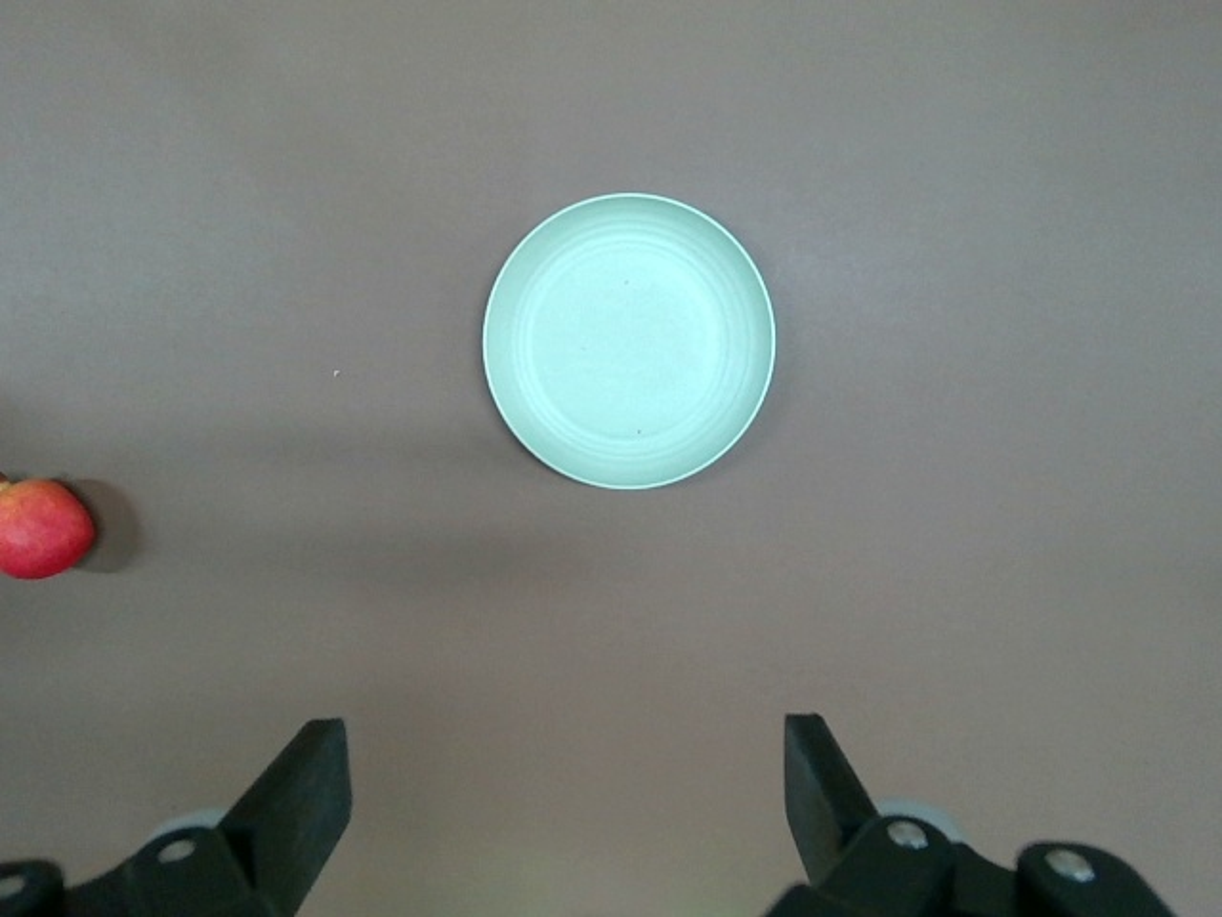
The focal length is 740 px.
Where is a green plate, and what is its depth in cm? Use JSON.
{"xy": [631, 333], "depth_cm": 58.7}
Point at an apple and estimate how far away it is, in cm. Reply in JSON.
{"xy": [48, 533], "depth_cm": 56.6}
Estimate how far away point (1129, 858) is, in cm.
65.8
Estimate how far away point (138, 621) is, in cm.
63.5
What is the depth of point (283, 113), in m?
0.568
